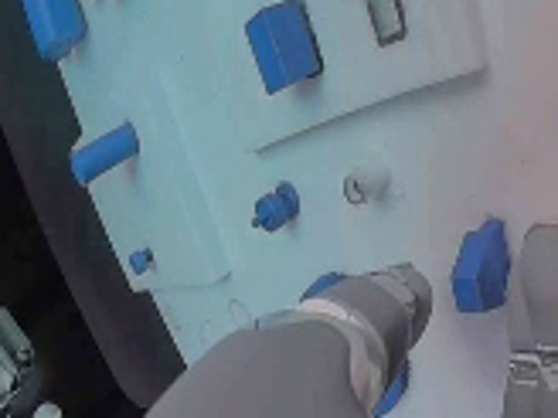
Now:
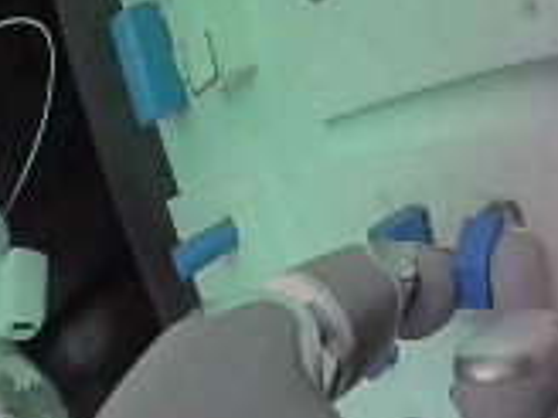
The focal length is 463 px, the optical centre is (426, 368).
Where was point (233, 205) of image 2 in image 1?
[131, 106]
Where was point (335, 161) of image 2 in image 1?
[219, 5]
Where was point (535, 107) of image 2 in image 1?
out of view
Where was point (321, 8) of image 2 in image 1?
out of view
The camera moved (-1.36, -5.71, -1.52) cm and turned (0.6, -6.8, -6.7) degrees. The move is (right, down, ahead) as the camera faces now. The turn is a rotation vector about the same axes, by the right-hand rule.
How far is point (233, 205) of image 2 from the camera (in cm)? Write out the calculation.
Match in image 1: (131, 106)
Lens distortion: too large to triangulate
Depth by eye ≈ 24.5 cm
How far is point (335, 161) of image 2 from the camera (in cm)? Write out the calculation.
Match in image 1: (219, 5)
Lens distortion: too large to triangulate
Depth by eye ≈ 18.1 cm
